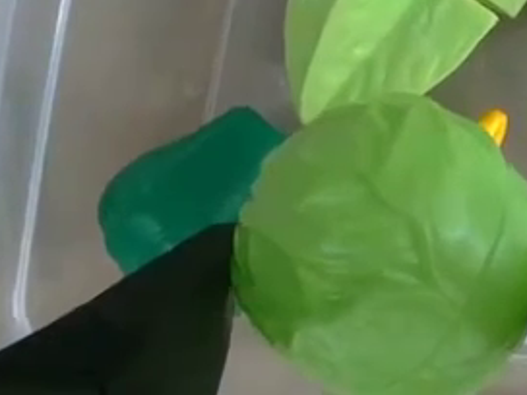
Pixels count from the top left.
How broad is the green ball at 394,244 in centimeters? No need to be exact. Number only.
5
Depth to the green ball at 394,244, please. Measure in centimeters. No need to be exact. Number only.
8
